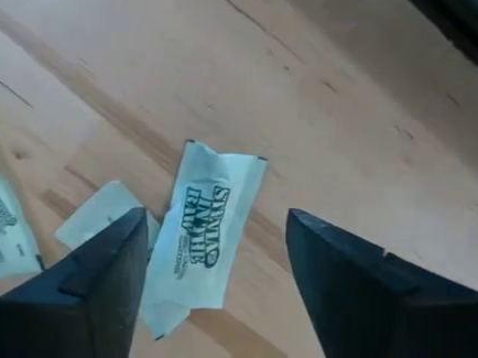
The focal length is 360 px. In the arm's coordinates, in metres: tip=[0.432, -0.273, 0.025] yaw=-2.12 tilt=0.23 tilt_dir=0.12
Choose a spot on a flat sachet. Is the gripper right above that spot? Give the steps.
Flat sachet: pixel (204, 226)
Spot straight below the gripper: (225, 197)
Offset right in the picture ≈ -0.008 m
Offset up in the picture ≈ -0.011 m
Picture right, in the arm's axes = (cos(yaw), sin(yaw)) = (cos(-2.12), sin(-2.12)) = (-0.522, -0.853)
Picture up, in the arm's axes = (-sin(yaw), cos(yaw)) = (0.853, -0.522)
Move = offset right · picture right + offset up · picture up = -0.008 · (-0.522, -0.853) + (-0.011) · (0.853, -0.522) = (-0.005, 0.013) m
Target = tip + move = (0.432, -0.273) + (-0.005, 0.013) = (0.427, -0.260) m
Length of the move = √((-0.005)² + 0.013²) = 0.014 m
Lined up (within 0.02 m)? 0.014 < 0.02, so yes
